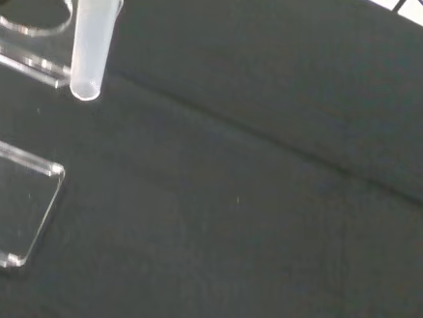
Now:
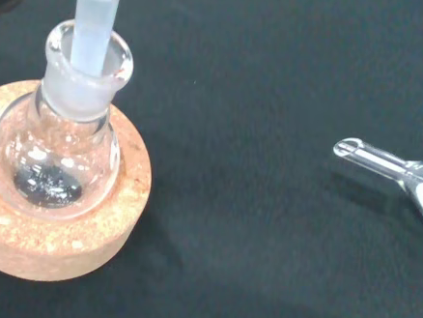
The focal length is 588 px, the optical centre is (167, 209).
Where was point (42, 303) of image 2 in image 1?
out of view
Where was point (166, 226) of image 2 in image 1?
out of view
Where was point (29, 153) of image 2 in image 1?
out of view
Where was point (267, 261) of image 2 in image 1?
out of view
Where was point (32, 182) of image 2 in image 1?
out of view
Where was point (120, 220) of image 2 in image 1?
out of view
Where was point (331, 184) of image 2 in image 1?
out of view
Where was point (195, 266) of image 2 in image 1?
out of view
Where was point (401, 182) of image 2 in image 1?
out of view
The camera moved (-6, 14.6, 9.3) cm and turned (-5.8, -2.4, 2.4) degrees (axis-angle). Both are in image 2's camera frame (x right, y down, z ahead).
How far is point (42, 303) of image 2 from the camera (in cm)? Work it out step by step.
Same point in image 1: out of view, so can't triangulate
Depth: about 23.1 cm
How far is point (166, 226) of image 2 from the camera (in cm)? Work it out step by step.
Same point in image 1: out of view, so can't triangulate
Depth: about 26.3 cm
